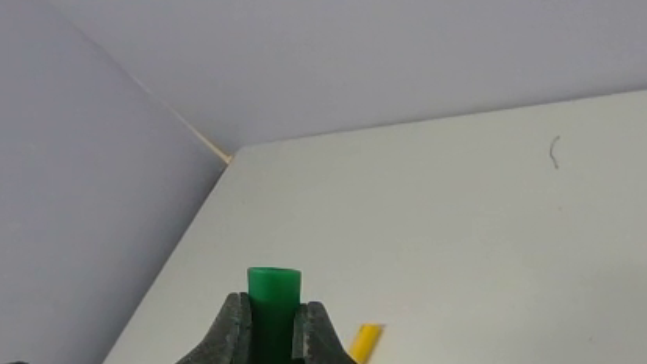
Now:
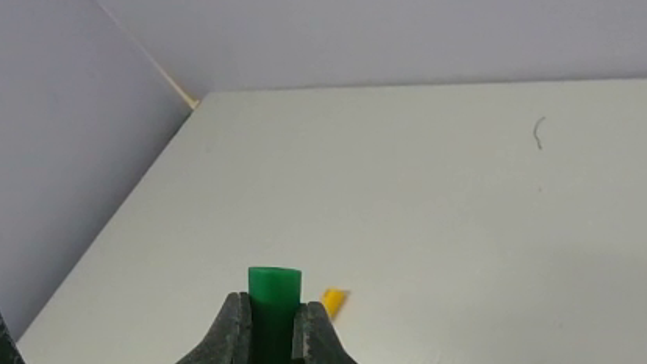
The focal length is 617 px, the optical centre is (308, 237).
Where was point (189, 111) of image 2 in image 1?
[224, 167]
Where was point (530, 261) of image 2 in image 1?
[557, 279]
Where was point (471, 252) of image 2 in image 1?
[498, 275]
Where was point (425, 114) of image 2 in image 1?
[445, 146]
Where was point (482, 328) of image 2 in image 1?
[515, 350]
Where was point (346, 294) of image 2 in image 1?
[381, 328]
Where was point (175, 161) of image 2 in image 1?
[213, 216]
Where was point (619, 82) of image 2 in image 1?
[630, 94]
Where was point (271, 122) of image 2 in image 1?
[299, 169]
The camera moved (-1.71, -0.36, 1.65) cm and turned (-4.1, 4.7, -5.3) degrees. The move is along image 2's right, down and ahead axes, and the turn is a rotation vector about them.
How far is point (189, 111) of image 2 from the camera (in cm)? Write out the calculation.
Match in image 1: (224, 167)
Lens distortion: small
Corrected for the turn = (224, 167) rotated by (4.1, -4.7, 5.3) degrees = (180, 110)
Disparity in x = 180 - 189 = -9 px, too small to triangulate
Depth ≈ 88.3 cm
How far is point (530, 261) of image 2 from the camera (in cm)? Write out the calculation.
Match in image 1: (557, 279)
Lens distortion: small
Corrected for the turn = (557, 279) rotated by (4.1, -4.7, 5.3) degrees = (496, 254)
Disparity in x = 496 - 530 = -34 px
Pixels from centre = 496 - 308 = 188 px
Depth = (focal length × move right - pixels from centre × move ahead) / disparity = (617 × (-1.71) - 188 × 1.65) / (-34) = (-1055.07 - 310.2) / (-34) = -1365.27 / (-34) = 40.2 cm
